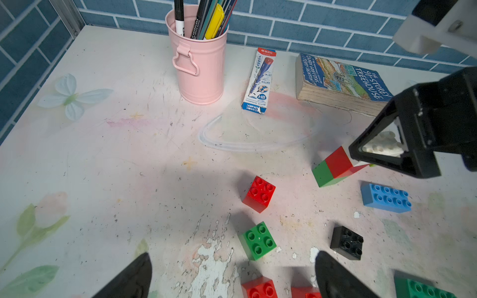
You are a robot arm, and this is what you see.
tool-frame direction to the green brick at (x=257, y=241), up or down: down
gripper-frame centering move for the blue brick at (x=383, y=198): right by 24.5 centimetres and down by 8.8 centimetres
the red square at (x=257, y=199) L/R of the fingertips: right
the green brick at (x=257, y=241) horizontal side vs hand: right
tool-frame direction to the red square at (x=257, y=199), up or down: down
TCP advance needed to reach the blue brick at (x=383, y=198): 15.4 centimetres
